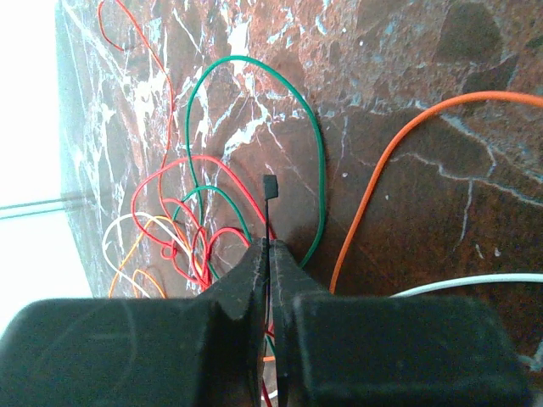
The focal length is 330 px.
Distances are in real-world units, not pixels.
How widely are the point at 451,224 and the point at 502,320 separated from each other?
2.8 centimetres

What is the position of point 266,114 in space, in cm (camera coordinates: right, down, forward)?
(-0.3, -3.9, 14.2)

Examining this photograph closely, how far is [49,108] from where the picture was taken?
541 millimetres

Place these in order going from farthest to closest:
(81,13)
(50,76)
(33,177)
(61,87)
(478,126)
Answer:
(33,177)
(50,76)
(61,87)
(81,13)
(478,126)

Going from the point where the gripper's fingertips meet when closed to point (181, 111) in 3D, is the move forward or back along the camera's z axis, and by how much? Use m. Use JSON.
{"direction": "forward", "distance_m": 0.053}

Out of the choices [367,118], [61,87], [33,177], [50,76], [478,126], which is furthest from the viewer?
[33,177]

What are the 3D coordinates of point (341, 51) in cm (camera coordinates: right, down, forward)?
(2.2, -5.1, 10.8)

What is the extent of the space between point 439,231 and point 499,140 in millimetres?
29

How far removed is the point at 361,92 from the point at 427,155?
0.096ft

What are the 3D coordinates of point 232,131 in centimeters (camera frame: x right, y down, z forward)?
(-2.1, -3.7, 16.5)

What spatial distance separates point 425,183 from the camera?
0.312ft

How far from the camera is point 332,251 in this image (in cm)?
12.8

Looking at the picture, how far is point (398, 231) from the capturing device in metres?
0.104

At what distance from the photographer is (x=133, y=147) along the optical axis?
0.280 metres

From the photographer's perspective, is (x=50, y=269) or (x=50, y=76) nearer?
(x=50, y=76)

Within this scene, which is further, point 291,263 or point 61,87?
point 61,87

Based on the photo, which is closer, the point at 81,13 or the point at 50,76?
the point at 81,13

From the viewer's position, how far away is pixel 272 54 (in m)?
0.133

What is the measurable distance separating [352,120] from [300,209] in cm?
4.2

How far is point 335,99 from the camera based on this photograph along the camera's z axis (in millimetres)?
114

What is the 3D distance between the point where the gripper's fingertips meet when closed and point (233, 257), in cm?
4.2

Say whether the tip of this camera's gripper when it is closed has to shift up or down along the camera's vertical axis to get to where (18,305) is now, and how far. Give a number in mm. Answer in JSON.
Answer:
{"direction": "down", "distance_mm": 158}

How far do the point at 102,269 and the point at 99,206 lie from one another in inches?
4.35

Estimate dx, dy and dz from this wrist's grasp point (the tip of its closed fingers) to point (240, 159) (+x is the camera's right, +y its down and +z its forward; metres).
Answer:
(-0.011, -0.041, 0.014)

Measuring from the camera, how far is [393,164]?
102 millimetres

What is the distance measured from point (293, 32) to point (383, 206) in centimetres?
7.2

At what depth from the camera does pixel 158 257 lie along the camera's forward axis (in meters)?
0.283
